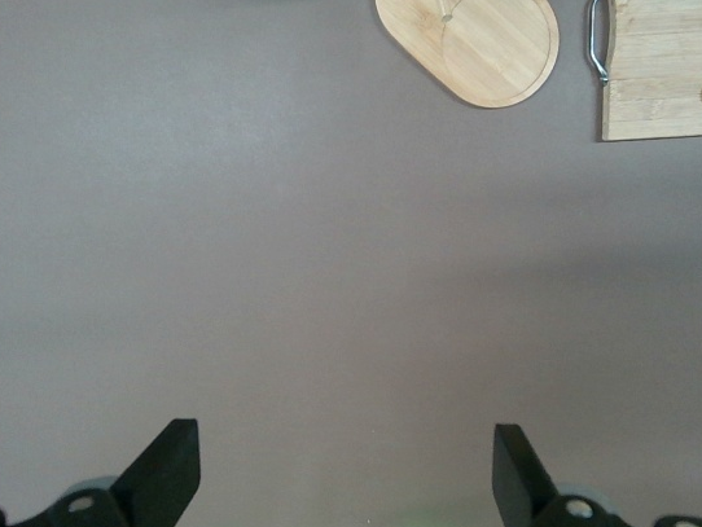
Point 362,210 has a depth from the camera of 592 millimetres.
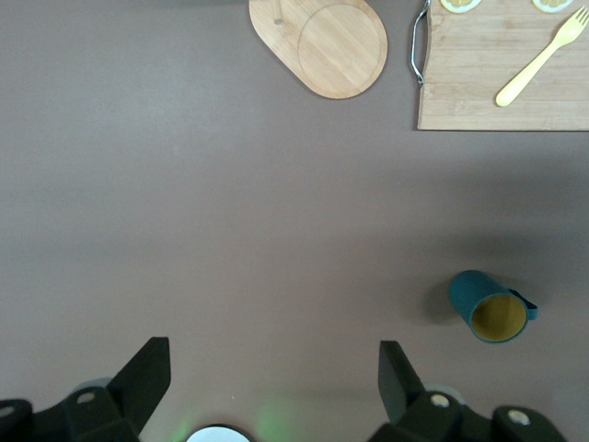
Point 498,308 has a depth from the camera of 539 millimetres.
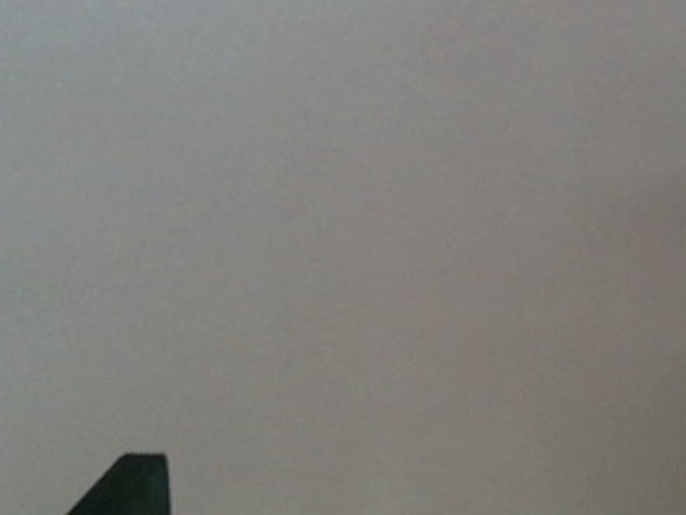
Point 293,497 has a depth from the camera of 733 millimetres.
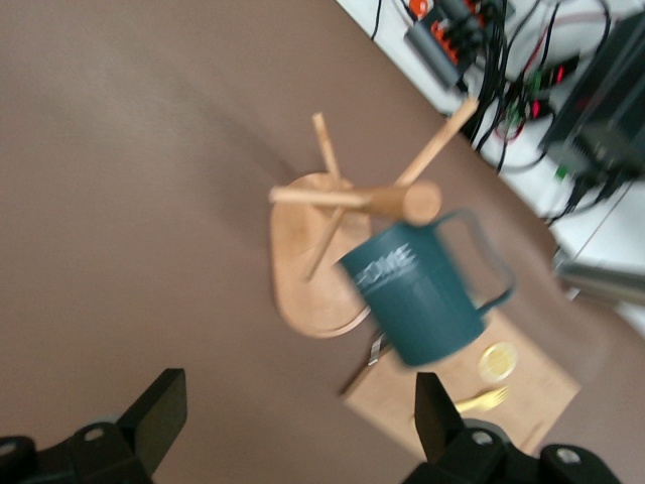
Point 136,323 has a depth from the camera of 478 millimetres.
